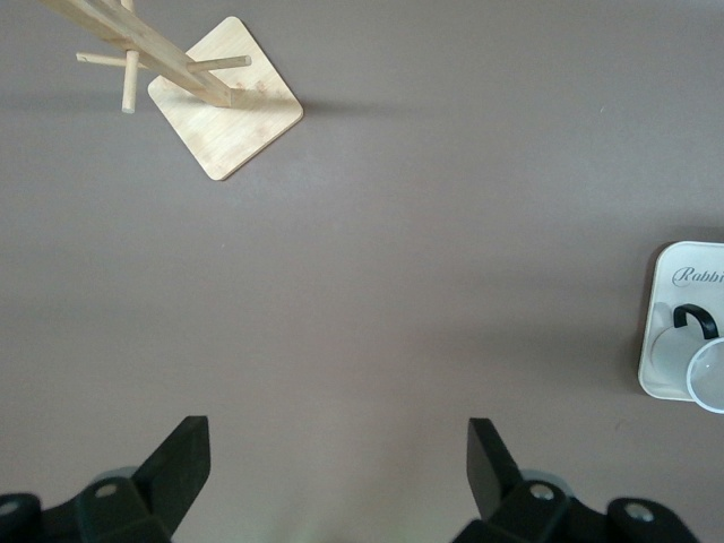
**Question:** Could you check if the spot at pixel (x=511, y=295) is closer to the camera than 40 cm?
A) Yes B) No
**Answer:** B

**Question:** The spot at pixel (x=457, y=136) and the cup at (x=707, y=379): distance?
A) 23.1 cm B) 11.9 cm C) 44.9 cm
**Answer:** C

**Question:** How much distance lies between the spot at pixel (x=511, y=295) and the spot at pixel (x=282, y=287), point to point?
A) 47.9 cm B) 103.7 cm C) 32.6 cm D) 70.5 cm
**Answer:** C

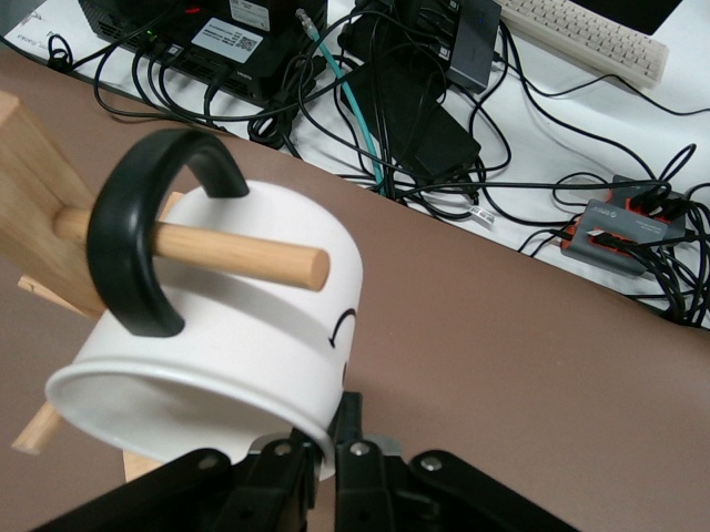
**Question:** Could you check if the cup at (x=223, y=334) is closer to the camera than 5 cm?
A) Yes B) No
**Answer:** B

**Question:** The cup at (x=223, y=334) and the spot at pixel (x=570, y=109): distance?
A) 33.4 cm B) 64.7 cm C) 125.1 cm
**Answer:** B

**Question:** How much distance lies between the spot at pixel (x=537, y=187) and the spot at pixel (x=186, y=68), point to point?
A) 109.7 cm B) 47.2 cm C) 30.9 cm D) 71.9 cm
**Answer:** B

